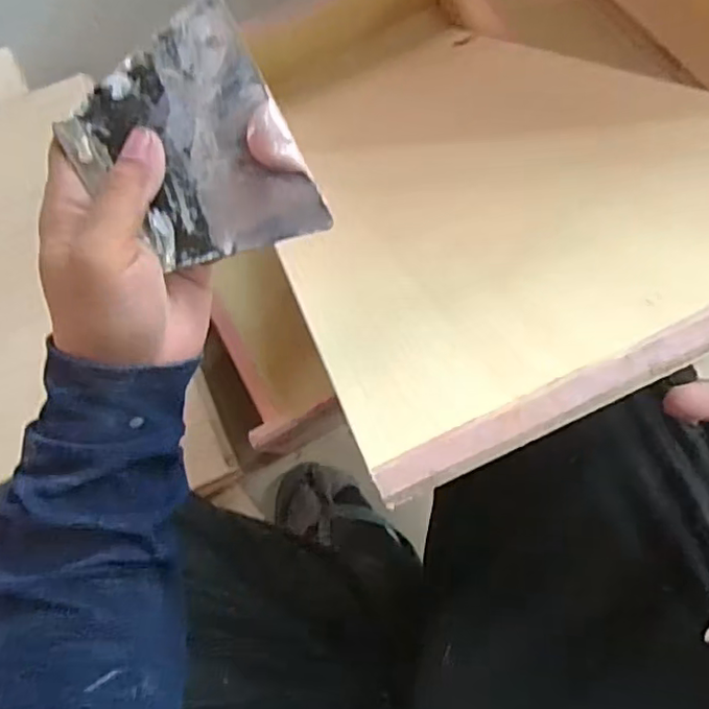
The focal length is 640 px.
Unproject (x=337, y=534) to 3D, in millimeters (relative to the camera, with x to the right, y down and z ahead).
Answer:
(-10, 111, 400)

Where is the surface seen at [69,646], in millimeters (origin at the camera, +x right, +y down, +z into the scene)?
(-132, 136, 304)

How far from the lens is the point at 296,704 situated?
0.365 metres

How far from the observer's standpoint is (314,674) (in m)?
0.373

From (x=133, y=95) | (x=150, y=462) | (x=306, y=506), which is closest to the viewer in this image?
(x=133, y=95)

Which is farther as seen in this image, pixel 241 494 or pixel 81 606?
pixel 241 494

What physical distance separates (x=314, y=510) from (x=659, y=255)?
278 mm

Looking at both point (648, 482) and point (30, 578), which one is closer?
point (30, 578)

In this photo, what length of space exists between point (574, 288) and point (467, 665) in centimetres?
25.6

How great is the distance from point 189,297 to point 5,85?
64.3 centimetres

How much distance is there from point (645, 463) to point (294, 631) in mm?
240

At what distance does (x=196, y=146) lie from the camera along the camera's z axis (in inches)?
11.68

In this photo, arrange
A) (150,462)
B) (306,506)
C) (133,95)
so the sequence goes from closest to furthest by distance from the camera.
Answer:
(133,95) → (150,462) → (306,506)

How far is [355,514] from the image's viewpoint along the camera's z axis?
408 mm

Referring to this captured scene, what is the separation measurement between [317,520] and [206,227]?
195 mm

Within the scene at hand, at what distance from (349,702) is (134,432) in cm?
20.0

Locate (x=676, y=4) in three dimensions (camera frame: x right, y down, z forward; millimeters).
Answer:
(411, -447, 802)

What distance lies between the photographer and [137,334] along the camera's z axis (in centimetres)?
30.7

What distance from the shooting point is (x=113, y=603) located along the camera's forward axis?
0.326 metres

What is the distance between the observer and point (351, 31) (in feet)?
2.596

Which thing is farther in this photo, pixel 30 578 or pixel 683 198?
pixel 683 198

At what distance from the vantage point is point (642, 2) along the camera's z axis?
32.22 inches

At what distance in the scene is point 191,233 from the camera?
310 mm
